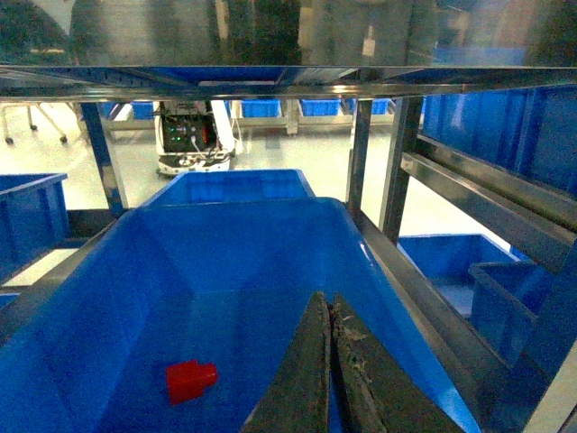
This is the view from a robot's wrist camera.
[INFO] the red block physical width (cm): 5.6
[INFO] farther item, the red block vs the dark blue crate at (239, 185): dark blue crate
